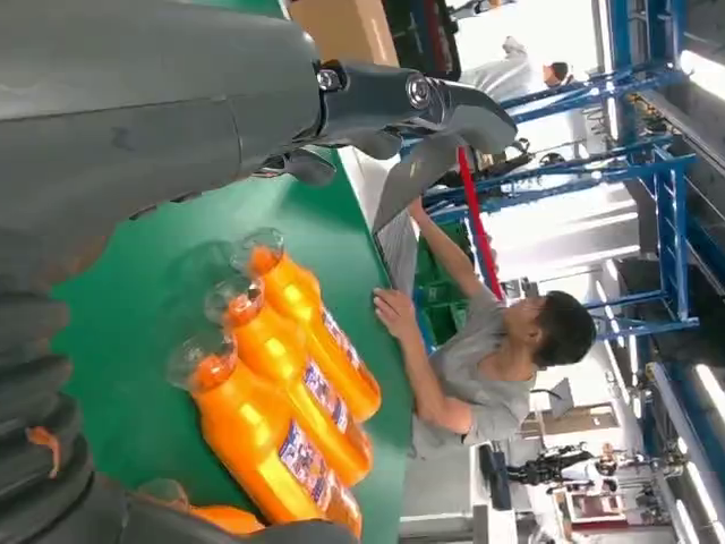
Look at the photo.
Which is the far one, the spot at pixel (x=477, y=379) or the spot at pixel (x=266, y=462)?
the spot at pixel (x=477, y=379)

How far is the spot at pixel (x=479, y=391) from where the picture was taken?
about 1160 millimetres

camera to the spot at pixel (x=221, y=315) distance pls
about 455 millimetres

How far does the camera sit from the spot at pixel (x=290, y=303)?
about 530 millimetres

